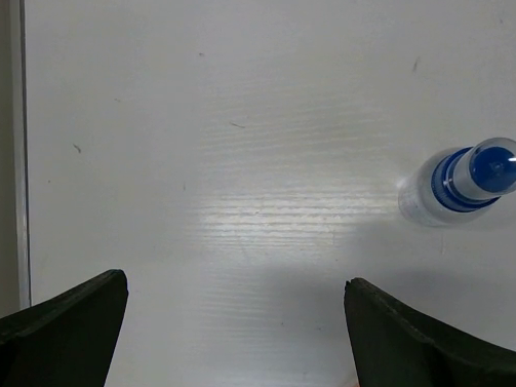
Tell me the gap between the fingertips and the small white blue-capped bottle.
85 millimetres
